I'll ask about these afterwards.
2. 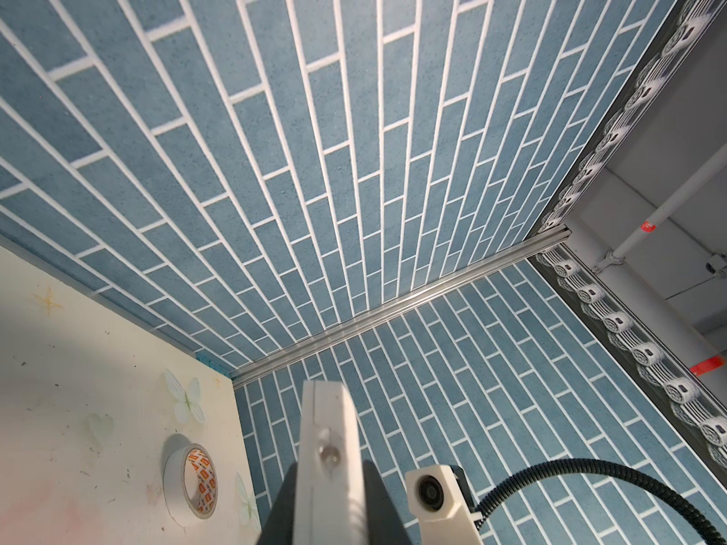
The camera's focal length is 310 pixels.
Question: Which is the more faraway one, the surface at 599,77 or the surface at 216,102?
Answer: surface at 599,77

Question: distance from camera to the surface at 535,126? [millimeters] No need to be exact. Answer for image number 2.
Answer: 534

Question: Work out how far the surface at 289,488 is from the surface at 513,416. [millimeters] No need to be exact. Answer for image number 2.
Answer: 740

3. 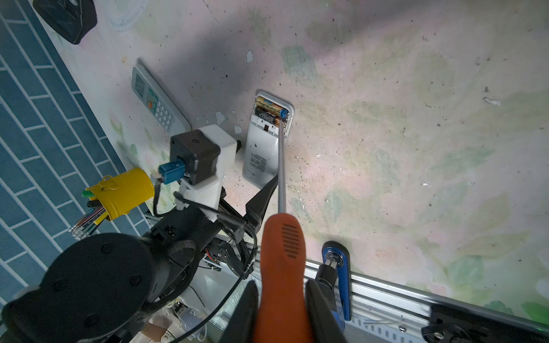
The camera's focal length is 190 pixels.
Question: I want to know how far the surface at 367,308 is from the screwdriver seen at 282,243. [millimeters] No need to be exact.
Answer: 322

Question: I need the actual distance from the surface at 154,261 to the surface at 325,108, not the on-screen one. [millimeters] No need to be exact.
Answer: 205

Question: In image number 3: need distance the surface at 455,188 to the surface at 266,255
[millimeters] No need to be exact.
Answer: 202

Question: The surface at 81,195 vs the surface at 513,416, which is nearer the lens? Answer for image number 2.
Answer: surface at 81,195

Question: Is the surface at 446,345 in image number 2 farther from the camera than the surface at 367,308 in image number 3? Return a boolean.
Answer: true

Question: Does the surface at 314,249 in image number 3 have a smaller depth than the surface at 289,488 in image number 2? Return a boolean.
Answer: false

